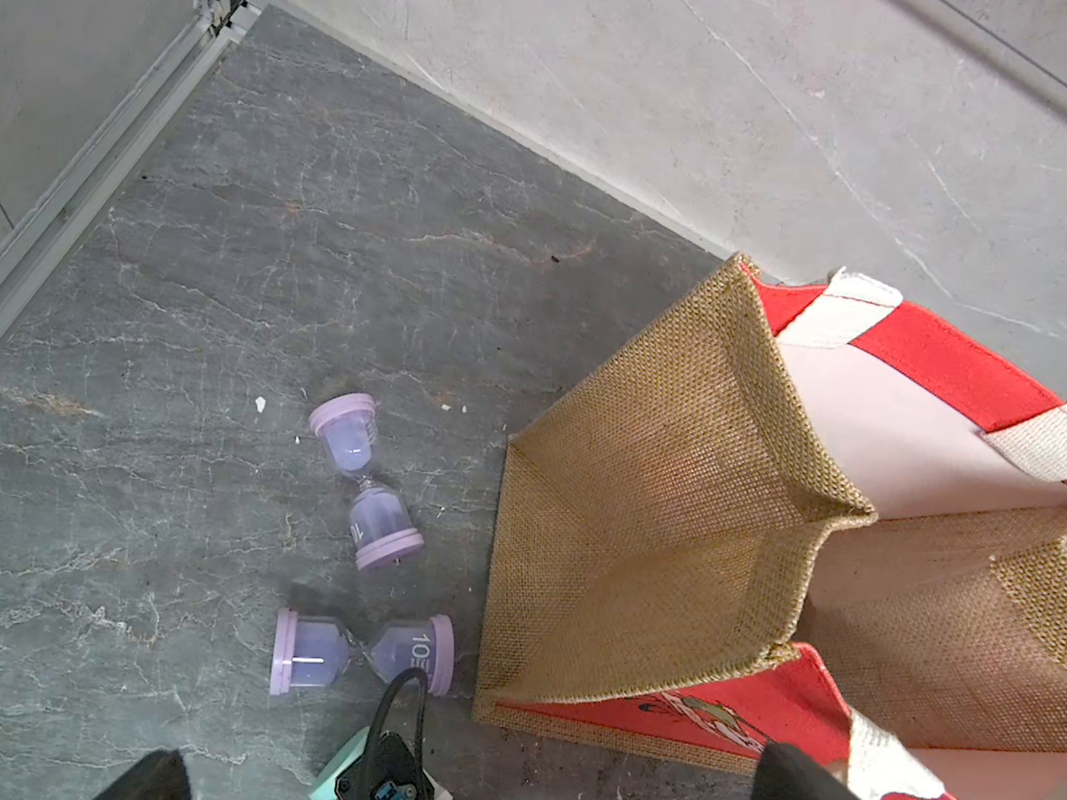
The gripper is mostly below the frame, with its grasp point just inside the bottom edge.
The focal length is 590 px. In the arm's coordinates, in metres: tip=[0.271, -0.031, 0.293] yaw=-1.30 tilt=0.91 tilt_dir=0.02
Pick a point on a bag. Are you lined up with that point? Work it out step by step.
Bag: at (946, 678)
Spot straight below the gripper: (325, 741)
Gap right in the image ≈ 0.296 m
Gap up in the image ≈ 0.028 m
Image right, in the arm's axes = (cos(yaw), sin(yaw)) = (cos(-1.30), sin(-1.30)) = (0.267, -0.964)
Image up, in the arm's axes = (-sin(yaw), cos(yaw)) = (0.964, 0.267)
Move = gap right × image right + gap up × image up = 0.296 × (0.267, -0.964) + 0.028 × (0.964, 0.267) = (0.106, -0.278) m
Goal = tip + move = (0.271, -0.031) + (0.106, -0.278) = (0.377, -0.309) m
Distance to move = √(0.106² + (-0.278)²) = 0.298 m
Lined up (within 0.02 m)? 0.298 ≥ 0.02, so no
